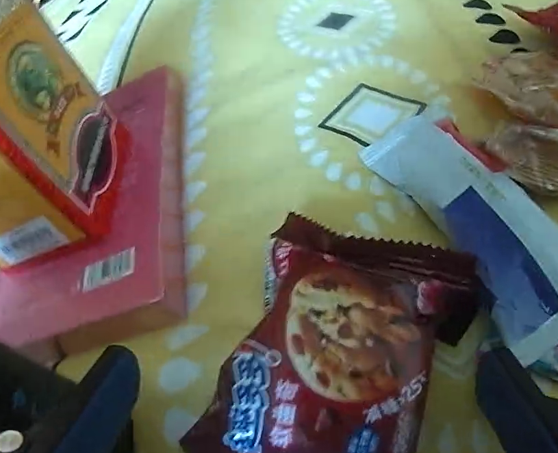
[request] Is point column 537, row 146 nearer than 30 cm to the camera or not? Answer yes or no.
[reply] Yes
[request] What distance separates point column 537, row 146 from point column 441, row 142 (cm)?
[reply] 3.5 cm
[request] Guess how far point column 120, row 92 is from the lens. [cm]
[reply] 25.7 cm
